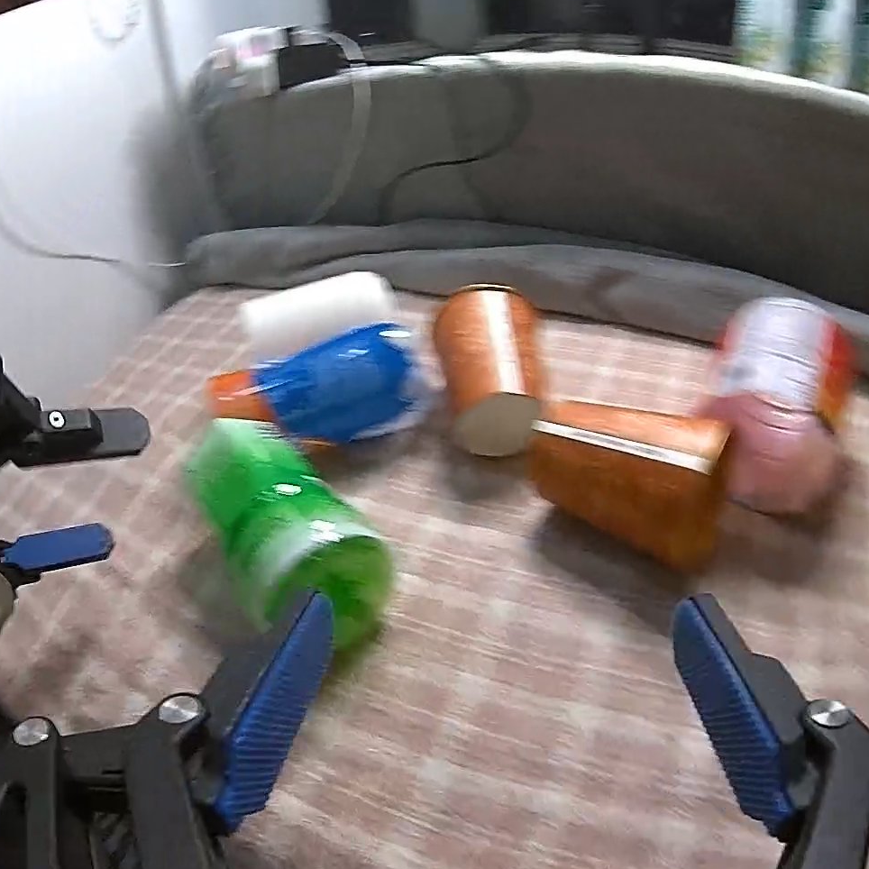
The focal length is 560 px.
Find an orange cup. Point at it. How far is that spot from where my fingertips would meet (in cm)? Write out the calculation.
Where the fingertips would meet: at (502, 608), depth ~ 12.9 cm
Orange cup: at (642, 476), depth ~ 21.9 cm
Forward = object depth - fingertip depth = 21.9 - 12.9 = 9.0 cm
Right of the fingertips ~ 5.7 cm
Down from the fingertips ~ -2.8 cm
Total distance = sqrt(forward**2 + right**2 + down**2) = sqrt(9.0**2 + 5.7**2 + (-2.8)**2) = 11.0 cm
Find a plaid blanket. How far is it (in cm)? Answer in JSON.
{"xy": [502, 801], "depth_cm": 17.5}
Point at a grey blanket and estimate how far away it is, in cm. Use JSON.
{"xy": [567, 273], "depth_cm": 39.7}
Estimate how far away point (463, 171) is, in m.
0.418
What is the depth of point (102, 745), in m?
0.064
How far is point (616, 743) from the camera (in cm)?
18.9
